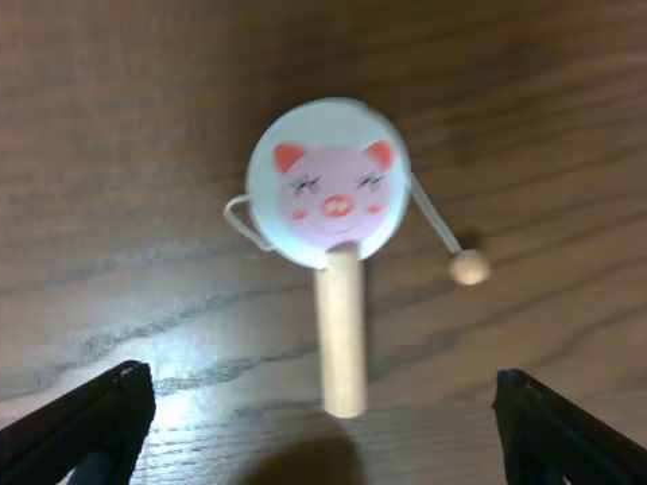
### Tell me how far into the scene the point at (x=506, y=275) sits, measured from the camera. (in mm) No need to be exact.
approx. 155mm

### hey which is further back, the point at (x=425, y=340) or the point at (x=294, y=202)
the point at (x=425, y=340)

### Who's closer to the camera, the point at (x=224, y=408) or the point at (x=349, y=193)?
the point at (x=349, y=193)

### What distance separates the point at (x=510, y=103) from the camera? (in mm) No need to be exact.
approx. 143mm

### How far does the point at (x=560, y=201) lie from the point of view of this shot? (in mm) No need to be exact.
approx. 151mm

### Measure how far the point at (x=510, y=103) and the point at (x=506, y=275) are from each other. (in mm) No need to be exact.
approx. 59mm

